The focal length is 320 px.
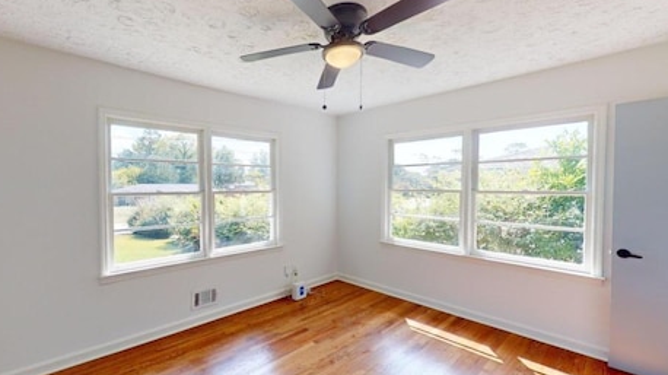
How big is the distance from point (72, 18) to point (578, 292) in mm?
4287

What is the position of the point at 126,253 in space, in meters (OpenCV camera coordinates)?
(-1.87, 0.59, 2.55)

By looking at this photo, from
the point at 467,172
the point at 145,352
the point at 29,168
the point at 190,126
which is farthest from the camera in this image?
the point at 467,172

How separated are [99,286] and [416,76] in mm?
3334

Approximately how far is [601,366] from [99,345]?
3967mm

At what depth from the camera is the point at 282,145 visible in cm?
392

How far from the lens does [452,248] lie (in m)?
3.81

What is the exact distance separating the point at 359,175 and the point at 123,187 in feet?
9.65

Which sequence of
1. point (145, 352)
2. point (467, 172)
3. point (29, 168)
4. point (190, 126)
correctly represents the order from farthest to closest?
point (467, 172) → point (190, 126) → point (145, 352) → point (29, 168)

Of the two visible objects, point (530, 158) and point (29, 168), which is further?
point (530, 158)

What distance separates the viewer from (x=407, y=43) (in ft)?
7.88

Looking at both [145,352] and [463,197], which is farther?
[463,197]

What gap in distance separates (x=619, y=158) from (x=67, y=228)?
13.8 feet

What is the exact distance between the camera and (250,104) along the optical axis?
3524 millimetres

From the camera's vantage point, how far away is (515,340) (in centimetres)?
317

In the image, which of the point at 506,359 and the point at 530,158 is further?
the point at 530,158

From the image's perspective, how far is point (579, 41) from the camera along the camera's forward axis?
2.61m

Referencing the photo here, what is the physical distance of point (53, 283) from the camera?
2052 mm

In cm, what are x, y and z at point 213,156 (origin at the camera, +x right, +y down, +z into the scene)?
(-132, -33, 325)

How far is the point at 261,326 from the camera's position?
10.0 feet

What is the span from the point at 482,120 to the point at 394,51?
1.94 meters

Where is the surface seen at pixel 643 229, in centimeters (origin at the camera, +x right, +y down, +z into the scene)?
(217, 31, 270)

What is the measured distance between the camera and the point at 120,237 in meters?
2.50
